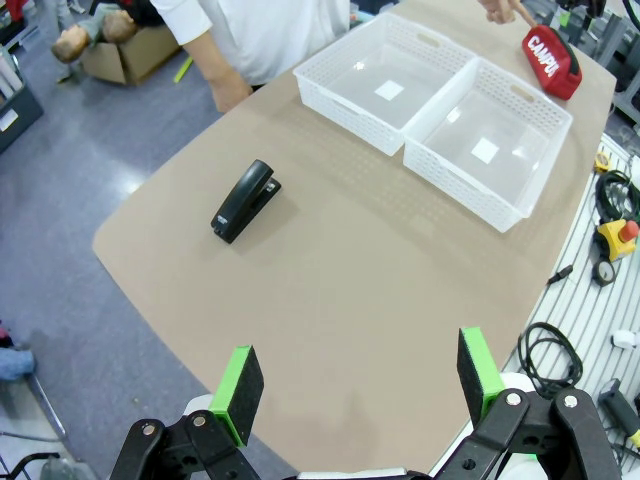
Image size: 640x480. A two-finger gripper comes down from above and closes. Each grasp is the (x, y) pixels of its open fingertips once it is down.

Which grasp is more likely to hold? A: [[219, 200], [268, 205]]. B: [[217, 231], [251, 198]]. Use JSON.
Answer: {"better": "A", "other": "too_narrow"}

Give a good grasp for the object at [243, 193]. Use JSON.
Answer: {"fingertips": [[227, 186], [263, 213]]}

